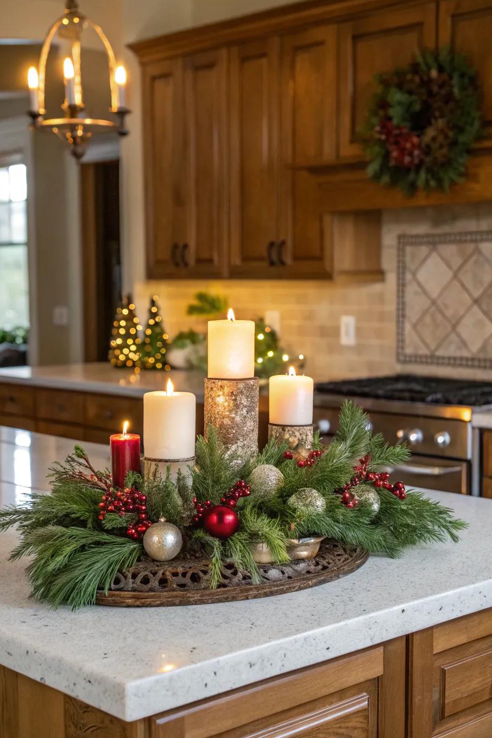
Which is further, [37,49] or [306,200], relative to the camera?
[37,49]

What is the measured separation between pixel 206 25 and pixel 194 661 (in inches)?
154

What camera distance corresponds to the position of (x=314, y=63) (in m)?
4.19

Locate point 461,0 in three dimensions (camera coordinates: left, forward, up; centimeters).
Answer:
(-76, 362, 130)

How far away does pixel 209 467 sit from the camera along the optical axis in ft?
4.73

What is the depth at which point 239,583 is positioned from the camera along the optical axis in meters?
1.34

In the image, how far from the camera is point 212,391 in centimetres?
152

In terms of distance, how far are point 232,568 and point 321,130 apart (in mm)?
3099

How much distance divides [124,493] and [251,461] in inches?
8.3

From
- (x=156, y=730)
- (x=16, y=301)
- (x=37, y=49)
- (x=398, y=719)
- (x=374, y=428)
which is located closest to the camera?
(x=156, y=730)

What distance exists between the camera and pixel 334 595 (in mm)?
1359

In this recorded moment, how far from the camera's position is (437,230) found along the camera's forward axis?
13.6 ft

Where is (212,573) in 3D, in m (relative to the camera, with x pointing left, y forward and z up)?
(0.04, 1.32, -0.26)

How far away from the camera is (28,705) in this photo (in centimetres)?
123

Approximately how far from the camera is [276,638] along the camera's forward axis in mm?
1189

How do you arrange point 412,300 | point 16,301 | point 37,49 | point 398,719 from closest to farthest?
point 398,719 < point 412,300 < point 37,49 < point 16,301

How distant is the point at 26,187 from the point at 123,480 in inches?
256

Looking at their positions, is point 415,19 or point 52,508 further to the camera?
point 415,19

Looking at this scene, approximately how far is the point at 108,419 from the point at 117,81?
5.61ft

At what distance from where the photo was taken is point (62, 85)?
5857 millimetres

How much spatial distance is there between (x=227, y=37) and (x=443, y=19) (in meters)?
1.19

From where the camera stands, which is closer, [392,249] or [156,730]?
[156,730]

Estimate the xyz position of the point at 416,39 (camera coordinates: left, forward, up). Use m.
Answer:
(-0.63, 3.78, 1.21)
